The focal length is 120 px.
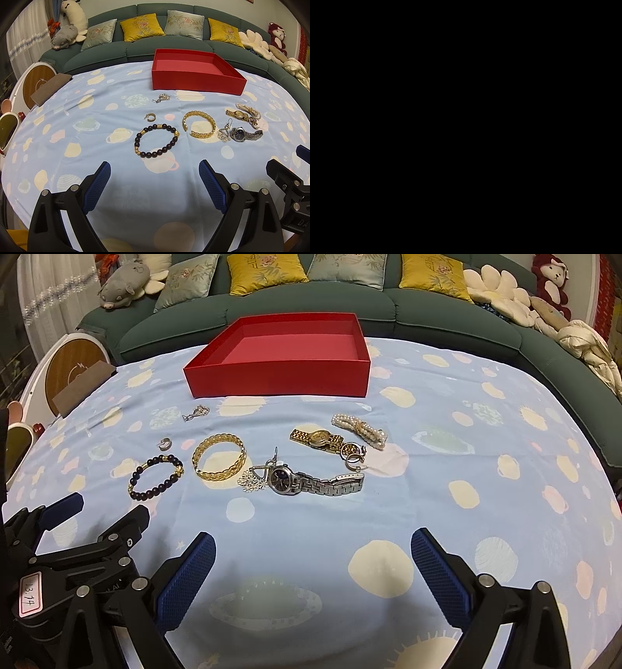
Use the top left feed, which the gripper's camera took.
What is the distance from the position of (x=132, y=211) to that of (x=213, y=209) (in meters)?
0.10

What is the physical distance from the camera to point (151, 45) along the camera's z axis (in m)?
0.77

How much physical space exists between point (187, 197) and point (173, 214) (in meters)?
0.03

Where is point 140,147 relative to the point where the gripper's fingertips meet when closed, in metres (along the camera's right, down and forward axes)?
(-0.022, -0.010, 0.046)

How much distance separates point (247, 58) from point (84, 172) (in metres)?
1.29

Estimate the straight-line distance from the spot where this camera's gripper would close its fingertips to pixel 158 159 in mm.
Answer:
31

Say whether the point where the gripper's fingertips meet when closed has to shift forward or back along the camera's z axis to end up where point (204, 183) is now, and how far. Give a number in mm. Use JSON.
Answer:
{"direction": "back", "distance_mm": 33}

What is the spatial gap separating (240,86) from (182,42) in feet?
2.63

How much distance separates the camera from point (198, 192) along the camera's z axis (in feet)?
0.42

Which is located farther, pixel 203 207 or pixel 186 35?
pixel 186 35

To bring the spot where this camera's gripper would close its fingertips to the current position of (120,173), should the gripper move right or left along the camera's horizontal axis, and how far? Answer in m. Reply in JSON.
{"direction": "left", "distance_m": 0.048}

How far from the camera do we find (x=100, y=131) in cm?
19.9

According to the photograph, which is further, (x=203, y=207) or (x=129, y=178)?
(x=129, y=178)

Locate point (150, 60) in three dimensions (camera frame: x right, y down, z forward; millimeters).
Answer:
(-38, -546, 822)

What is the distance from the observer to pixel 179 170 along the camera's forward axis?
14.9 centimetres

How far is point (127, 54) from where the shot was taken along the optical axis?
2.629 feet

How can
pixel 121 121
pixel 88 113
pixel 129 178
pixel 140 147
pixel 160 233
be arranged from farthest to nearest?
pixel 88 113 > pixel 121 121 > pixel 140 147 > pixel 129 178 > pixel 160 233

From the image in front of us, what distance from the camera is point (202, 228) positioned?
0.10 m

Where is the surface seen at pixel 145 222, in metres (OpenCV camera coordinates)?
(-0.011, 0.105, 0.107)

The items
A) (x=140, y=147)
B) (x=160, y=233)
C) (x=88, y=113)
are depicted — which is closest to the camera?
(x=160, y=233)

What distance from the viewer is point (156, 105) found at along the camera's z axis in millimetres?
235

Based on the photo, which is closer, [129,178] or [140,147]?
[129,178]

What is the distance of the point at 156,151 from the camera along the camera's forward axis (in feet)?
0.56

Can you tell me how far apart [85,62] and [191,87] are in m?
1.03

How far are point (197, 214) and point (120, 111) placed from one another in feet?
0.72

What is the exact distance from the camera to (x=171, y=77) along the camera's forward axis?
0.792ft

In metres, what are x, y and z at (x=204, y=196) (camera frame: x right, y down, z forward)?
(0.060, 0.081, 0.123)
